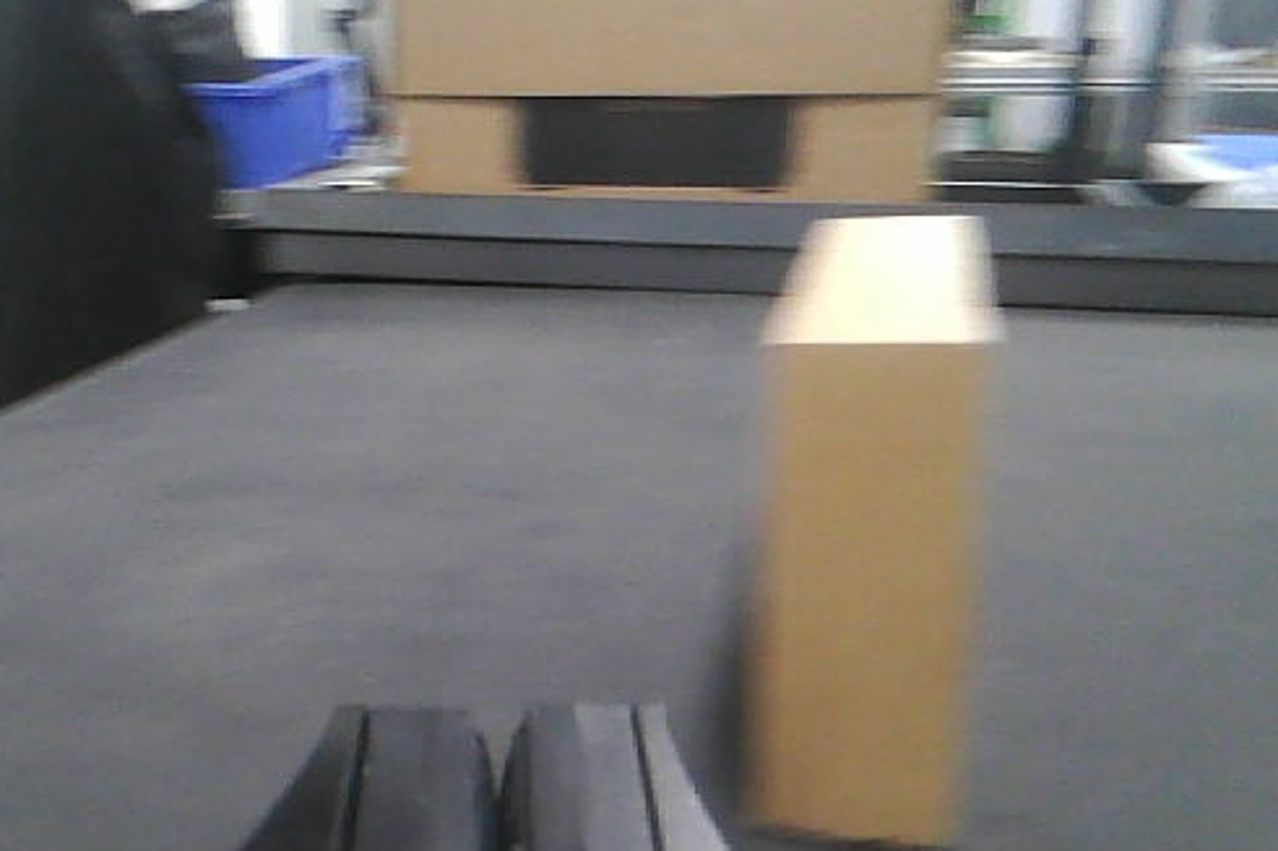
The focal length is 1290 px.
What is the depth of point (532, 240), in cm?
114.1
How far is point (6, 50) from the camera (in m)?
1.279
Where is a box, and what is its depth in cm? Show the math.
Position in the image: (761, 63)
Opposite edges: (397, 50), (941, 61)
Apparent size = √((941 - 397)² + (61 - 50)²) = 544 px
Actual size ≈ 45.2 cm
Distance from the camera = focal length × actual size / apparent size = 1290 × 45.2 / 544 = 107.2 cm
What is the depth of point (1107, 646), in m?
0.498
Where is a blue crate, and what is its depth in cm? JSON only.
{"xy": [282, 123], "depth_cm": 189.2}
